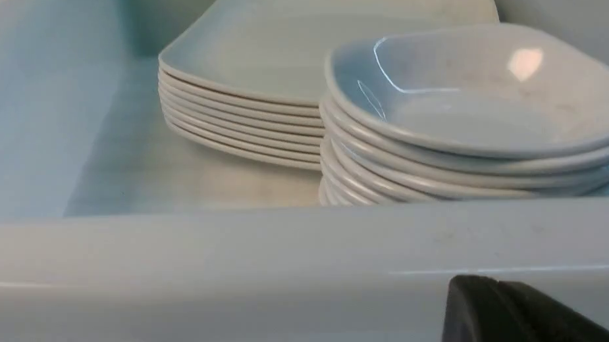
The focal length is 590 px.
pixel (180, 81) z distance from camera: 38.8 cm
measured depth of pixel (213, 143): 40.3 cm
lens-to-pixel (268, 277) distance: 13.7 cm
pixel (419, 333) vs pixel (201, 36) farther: pixel (201, 36)
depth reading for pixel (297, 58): 44.8 cm
